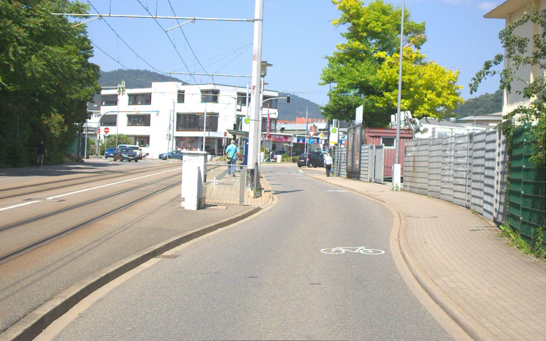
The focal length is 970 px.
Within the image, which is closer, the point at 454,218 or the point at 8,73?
the point at 454,218

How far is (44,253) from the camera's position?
12463 mm

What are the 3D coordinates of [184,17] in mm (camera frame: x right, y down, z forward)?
(-2924, -5036, 32931)

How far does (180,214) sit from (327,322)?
472 inches

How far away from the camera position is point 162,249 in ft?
45.5

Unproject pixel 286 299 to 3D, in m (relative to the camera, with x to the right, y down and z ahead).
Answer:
(0.16, 1.35, 9.98)

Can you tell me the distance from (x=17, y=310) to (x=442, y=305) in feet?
13.8

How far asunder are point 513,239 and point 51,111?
49.5m

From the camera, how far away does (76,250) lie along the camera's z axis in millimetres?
12969

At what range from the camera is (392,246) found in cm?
1584

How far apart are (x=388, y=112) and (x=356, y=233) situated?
54.6 metres

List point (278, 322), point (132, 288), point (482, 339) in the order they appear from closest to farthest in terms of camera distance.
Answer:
point (482, 339) < point (278, 322) < point (132, 288)

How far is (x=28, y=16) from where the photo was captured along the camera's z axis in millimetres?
44007

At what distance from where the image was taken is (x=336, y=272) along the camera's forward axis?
12.4 metres

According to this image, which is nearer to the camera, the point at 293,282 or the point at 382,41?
the point at 293,282

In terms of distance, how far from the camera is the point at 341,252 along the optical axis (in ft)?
48.5

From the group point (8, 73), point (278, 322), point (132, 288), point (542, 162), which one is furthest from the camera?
point (8, 73)

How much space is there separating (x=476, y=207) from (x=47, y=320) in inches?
810

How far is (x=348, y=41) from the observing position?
2877 inches

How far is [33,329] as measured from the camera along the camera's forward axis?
7606mm

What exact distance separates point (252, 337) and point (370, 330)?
1.10m

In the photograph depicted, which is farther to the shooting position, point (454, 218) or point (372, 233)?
point (454, 218)

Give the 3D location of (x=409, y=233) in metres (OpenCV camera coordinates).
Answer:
(2.52, 1.20, 17.74)
